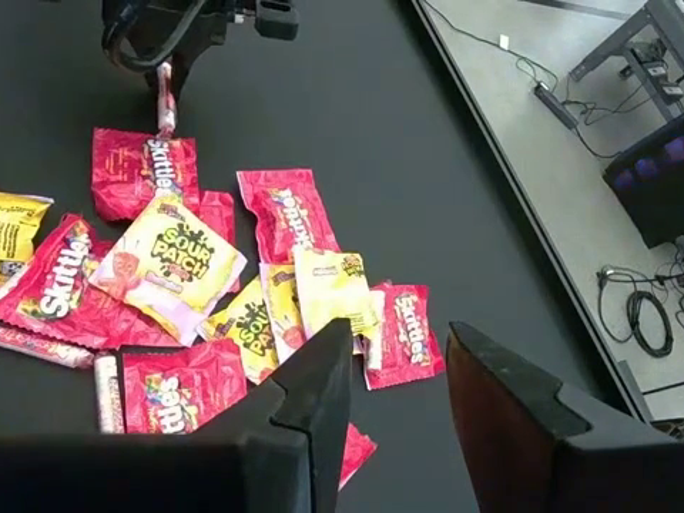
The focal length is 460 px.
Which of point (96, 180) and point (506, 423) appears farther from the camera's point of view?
point (96, 180)

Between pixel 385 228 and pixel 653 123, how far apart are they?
303.4 cm

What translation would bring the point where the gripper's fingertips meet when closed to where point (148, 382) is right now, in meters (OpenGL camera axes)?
(-0.136, -0.060, -0.185)

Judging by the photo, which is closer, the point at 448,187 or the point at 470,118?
the point at 448,187

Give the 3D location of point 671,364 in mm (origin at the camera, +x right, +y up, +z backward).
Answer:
(1400, -456, -1880)

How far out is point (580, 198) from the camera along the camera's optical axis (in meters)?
2.089

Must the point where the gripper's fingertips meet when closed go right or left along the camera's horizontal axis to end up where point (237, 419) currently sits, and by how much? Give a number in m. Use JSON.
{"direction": "left", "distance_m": 0.030}

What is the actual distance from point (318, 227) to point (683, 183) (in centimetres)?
224.9

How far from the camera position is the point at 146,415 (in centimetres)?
28.6

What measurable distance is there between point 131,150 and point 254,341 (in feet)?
0.563

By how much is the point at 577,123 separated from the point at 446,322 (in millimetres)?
2313

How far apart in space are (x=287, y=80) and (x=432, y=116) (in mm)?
175

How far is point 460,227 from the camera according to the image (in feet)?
1.562

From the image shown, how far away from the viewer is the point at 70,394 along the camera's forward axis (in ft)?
0.918

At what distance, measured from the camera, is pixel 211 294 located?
0.328 m

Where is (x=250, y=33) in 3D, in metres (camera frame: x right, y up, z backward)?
(-0.090, 0.221, -0.460)

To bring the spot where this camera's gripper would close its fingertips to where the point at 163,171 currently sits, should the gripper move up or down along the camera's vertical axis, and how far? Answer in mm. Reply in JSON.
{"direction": "up", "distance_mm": 83}

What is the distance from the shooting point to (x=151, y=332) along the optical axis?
0.302 meters

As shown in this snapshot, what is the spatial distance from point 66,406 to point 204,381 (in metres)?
0.078

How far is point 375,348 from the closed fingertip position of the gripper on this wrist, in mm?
257

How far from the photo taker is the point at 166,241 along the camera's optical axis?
0.315m

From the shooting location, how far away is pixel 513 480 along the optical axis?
0.224 feet

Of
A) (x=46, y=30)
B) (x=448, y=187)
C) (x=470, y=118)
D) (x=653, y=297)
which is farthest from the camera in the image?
(x=653, y=297)

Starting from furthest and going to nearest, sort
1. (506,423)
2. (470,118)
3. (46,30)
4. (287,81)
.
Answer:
(470,118), (287,81), (46,30), (506,423)

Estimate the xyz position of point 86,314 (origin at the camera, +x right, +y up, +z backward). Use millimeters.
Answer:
(-154, -35, -285)

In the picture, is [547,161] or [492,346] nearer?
[492,346]

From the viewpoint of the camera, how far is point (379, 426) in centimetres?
35.2
